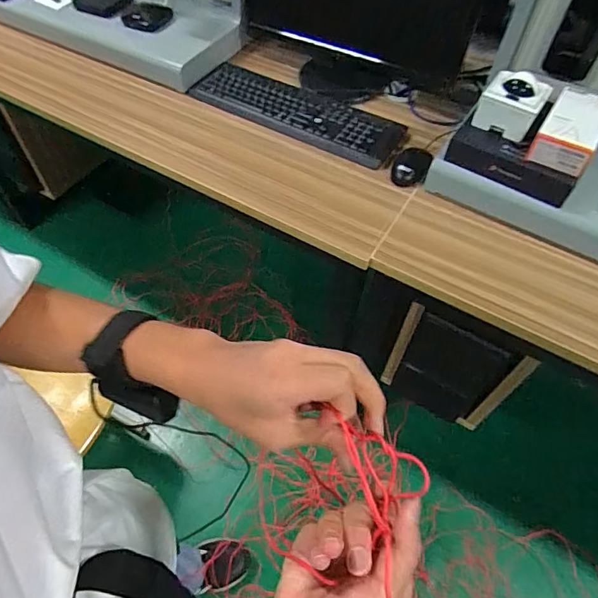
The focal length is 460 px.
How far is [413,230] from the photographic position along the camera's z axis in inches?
32.59

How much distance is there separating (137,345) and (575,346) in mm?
649

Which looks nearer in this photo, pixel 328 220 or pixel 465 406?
pixel 328 220

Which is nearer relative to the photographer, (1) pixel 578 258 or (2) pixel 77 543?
(2) pixel 77 543

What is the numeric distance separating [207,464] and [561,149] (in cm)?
115.4

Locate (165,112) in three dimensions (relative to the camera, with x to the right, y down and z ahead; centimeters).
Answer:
(-30.2, -42.4, 99.9)

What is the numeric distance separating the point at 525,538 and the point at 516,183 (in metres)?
0.923

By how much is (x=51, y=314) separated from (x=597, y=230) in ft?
2.633

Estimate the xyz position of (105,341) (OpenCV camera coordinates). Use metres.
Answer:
(-0.146, 0.030, 0.342)

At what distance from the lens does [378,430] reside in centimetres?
30.5

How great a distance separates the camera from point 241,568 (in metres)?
1.142

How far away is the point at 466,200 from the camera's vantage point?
2.771 ft

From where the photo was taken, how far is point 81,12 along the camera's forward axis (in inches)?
44.21

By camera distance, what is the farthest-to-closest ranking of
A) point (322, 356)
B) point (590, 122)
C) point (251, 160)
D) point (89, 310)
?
1. point (251, 160)
2. point (590, 122)
3. point (89, 310)
4. point (322, 356)

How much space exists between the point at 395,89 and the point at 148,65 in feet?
1.900

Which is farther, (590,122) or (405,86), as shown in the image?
(405,86)

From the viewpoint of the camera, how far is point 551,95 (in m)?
0.789

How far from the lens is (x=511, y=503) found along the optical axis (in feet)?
4.314

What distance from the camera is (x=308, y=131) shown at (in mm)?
944

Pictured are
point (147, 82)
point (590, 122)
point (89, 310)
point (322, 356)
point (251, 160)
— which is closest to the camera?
point (322, 356)

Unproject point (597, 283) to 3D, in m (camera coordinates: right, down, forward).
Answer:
(0.472, -0.030, 0.773)

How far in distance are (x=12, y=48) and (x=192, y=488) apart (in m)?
1.311

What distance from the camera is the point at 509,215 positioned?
2.696 ft
